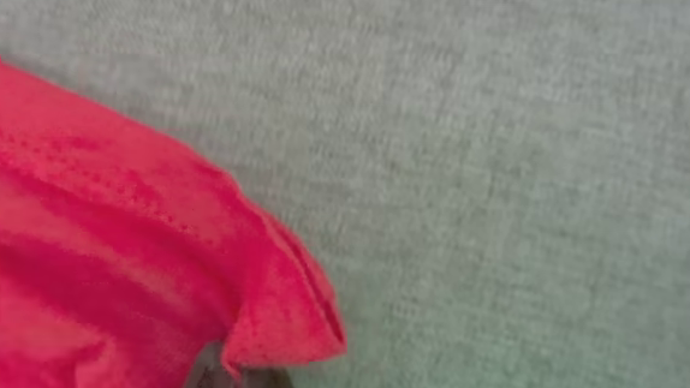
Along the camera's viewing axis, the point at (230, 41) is 0.127 m out.
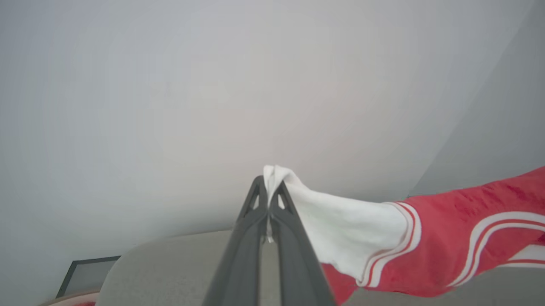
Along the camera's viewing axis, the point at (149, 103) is 0.419 m out.
